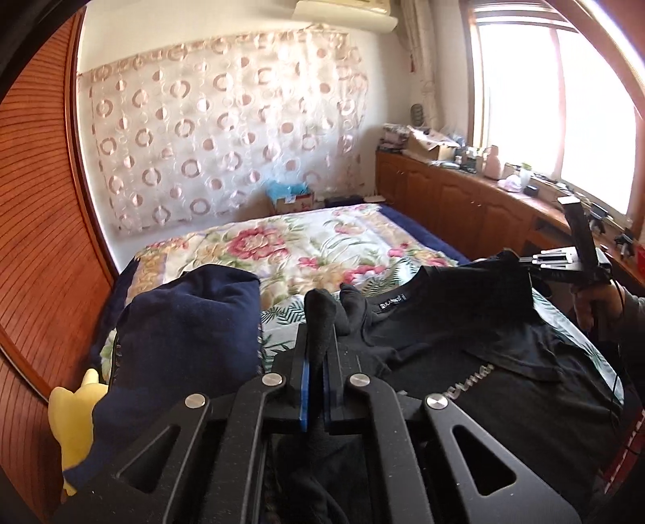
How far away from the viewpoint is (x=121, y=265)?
5.326 feet

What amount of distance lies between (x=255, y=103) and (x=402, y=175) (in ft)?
4.10

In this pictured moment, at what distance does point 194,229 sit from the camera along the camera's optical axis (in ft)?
5.80

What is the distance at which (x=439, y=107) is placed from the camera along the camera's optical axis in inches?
60.99

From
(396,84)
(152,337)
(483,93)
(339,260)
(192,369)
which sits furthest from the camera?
(396,84)

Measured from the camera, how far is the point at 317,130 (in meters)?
1.71

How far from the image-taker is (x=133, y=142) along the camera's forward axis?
1226mm

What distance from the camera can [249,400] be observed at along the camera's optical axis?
0.06m

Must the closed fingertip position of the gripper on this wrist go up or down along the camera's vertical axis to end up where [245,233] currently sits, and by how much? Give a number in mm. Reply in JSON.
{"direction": "up", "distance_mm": 216}

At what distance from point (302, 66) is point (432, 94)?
41.84 inches

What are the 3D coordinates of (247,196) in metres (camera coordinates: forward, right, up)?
(1.800, -0.534, 0.578)

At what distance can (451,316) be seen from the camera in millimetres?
315

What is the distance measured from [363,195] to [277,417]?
88.71 inches

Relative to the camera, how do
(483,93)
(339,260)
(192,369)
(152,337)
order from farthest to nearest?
(483,93) > (339,260) > (152,337) > (192,369)

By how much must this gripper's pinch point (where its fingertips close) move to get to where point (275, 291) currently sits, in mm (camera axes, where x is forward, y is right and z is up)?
(658, -131, -27)

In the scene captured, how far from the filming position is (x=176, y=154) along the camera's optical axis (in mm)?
1427

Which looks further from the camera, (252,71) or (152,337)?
(252,71)

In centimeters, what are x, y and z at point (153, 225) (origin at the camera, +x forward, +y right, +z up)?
(161.0, -126.2, 35.4)

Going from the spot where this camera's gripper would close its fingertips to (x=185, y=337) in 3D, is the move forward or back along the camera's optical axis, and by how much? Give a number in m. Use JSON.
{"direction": "forward", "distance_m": 0.066}

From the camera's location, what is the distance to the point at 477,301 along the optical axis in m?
0.32

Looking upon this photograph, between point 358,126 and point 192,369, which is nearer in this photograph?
point 192,369

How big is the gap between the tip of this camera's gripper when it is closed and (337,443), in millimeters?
101

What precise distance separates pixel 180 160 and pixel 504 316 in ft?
6.30

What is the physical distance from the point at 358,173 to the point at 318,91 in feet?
2.58

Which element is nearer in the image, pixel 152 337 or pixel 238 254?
pixel 152 337

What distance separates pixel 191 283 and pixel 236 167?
1.68 meters

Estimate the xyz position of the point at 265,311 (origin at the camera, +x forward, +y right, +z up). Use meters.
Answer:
(0.701, -0.149, -0.114)
